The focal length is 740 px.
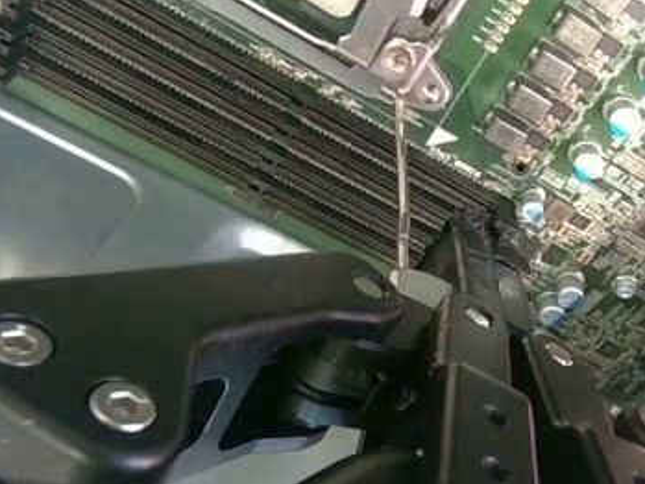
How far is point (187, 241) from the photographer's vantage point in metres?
0.214

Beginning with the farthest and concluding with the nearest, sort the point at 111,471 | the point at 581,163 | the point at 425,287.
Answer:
the point at 581,163 > the point at 425,287 > the point at 111,471

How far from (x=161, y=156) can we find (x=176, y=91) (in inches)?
0.85

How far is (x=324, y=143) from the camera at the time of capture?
0.209 metres

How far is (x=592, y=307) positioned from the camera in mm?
222

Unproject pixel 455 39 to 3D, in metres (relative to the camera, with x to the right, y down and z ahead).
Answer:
(0.034, -0.051, 0.186)

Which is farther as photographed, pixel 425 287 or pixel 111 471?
pixel 425 287

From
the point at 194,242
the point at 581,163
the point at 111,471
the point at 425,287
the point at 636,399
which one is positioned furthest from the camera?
the point at 636,399

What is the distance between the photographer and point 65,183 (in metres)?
0.209

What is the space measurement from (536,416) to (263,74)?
0.129m

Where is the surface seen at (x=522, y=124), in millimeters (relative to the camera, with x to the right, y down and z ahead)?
(52, -31, 191)

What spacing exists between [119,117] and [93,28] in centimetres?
2.5

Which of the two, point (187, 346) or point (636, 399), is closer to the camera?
point (187, 346)

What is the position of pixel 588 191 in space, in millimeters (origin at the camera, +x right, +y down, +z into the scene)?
(75, -15, 201)

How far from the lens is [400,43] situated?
18.4 centimetres

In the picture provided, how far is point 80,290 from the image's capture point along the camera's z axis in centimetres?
8.5

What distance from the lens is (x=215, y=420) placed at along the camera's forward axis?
95 millimetres

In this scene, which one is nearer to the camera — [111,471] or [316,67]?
[111,471]

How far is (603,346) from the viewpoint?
0.230 metres

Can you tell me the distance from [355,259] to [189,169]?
11.6 centimetres

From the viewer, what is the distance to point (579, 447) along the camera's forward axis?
0.303 ft

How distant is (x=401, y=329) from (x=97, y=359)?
51 millimetres

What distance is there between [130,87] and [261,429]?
0.437ft
